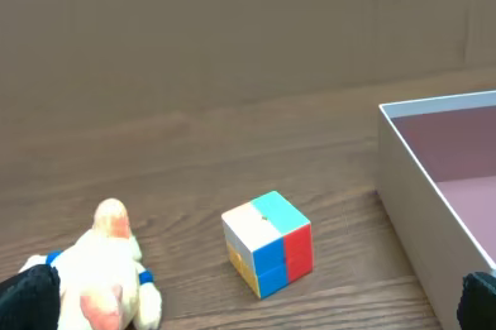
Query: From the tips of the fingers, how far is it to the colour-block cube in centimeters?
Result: 19.7
